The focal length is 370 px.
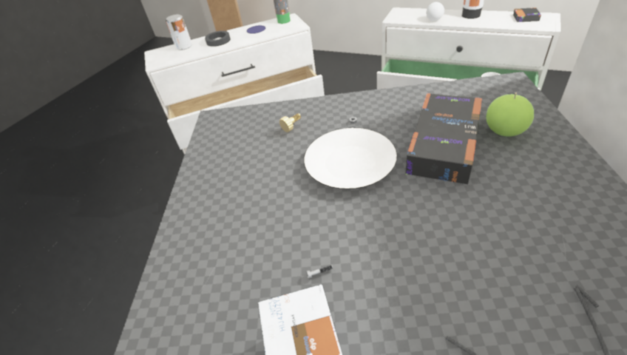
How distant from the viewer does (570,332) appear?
395mm

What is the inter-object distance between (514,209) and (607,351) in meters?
0.20

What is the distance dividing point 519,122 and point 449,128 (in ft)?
0.35

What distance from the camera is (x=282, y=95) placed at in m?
1.55

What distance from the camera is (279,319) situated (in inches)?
14.38

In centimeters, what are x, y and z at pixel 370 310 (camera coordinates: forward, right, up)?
(43.9, 6.7, -15.7)

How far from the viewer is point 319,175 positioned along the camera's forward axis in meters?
0.60

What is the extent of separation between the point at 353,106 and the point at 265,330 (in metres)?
0.51

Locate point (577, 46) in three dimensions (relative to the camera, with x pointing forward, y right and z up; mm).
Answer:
(2337, 1662, 825)

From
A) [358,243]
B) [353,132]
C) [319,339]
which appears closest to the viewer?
[319,339]

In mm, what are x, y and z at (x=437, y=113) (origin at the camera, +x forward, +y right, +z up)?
(638, 213, 110)

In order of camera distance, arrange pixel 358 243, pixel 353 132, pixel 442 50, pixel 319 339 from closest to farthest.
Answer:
pixel 319 339, pixel 358 243, pixel 353 132, pixel 442 50

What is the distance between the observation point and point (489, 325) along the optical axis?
16.14 inches

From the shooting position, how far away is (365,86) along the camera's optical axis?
2613 mm

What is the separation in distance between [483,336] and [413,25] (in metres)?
1.44

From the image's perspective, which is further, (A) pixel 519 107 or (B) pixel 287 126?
(B) pixel 287 126

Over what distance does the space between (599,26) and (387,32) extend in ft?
3.31

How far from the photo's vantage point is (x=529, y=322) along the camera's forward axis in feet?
1.34

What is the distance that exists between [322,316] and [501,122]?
17.39 inches

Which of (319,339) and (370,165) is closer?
(319,339)

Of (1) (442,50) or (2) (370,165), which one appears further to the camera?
(1) (442,50)

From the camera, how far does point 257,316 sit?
45.1 centimetres

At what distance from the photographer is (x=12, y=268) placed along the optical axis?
1.79 metres
